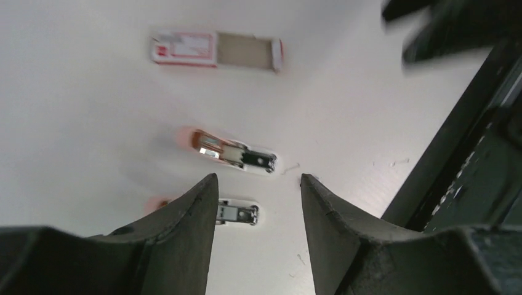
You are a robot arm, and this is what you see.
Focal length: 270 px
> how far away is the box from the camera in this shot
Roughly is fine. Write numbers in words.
two hundred eighty-two millimetres
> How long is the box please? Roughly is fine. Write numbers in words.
one hundred forty-one millimetres
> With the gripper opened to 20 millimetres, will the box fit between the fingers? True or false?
false
